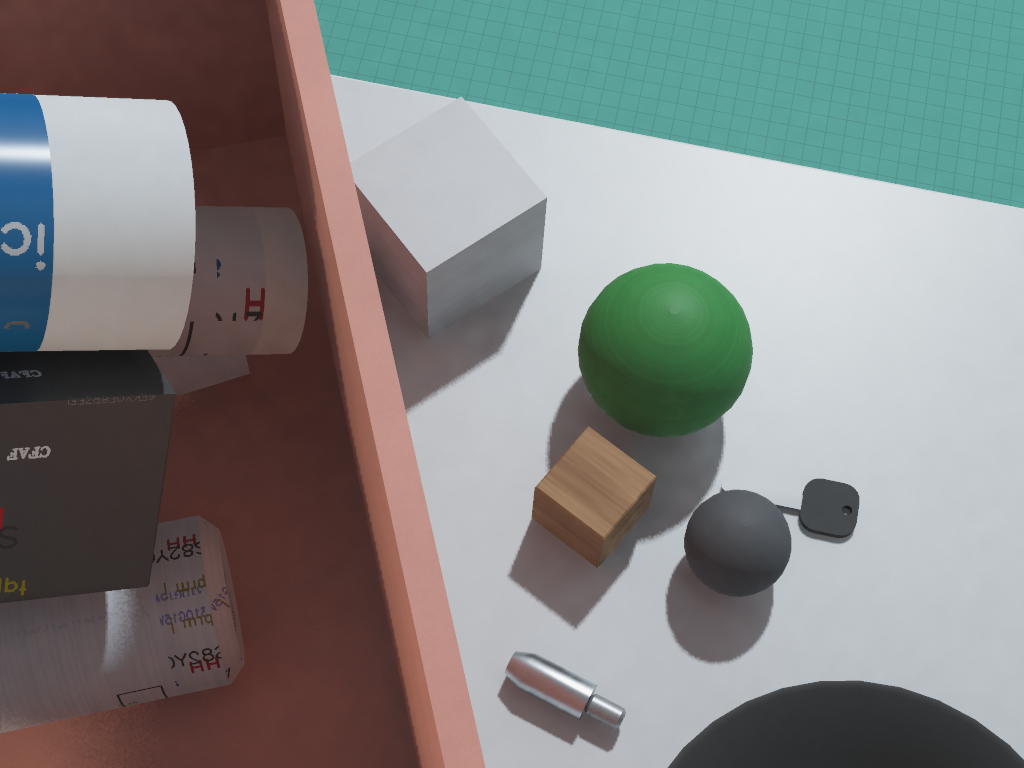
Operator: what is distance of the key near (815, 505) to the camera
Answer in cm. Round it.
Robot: 70
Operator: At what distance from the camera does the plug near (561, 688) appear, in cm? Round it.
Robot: 66
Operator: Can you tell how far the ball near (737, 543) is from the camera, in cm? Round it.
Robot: 66
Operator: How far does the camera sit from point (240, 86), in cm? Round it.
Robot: 73
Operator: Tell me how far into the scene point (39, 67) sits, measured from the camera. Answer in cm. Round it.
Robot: 69
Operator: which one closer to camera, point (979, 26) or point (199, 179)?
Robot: point (199, 179)
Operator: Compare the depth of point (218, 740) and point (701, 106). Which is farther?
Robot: point (701, 106)
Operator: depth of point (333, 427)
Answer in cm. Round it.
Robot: 71
